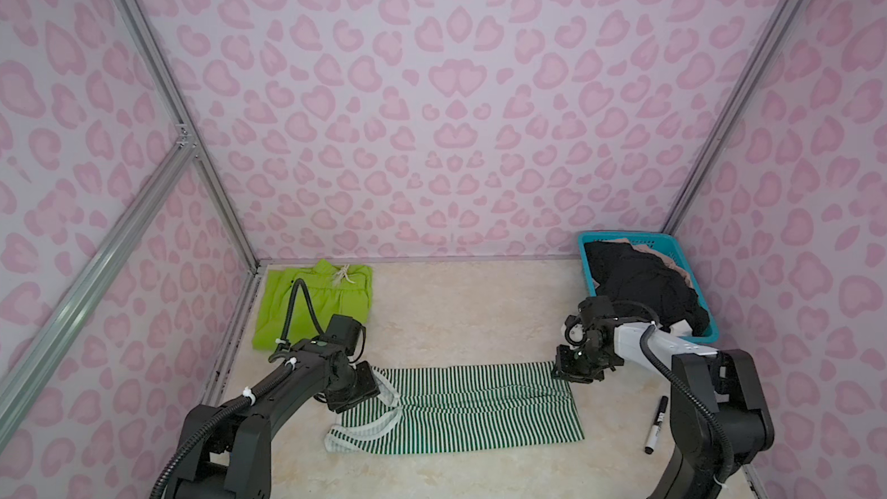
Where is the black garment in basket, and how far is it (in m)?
(679, 304), 0.993 m
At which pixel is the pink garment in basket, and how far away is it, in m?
(643, 247), 1.146 m
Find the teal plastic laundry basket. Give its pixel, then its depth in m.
(667, 246), 1.132 m
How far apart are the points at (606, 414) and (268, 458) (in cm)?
72.6
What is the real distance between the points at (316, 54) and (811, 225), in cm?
99.6
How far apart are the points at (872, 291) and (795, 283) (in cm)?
14.2
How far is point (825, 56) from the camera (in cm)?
73.3
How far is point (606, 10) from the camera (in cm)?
79.7
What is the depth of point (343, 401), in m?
0.810
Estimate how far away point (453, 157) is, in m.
1.028
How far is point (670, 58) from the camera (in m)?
0.858
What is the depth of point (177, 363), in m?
0.937
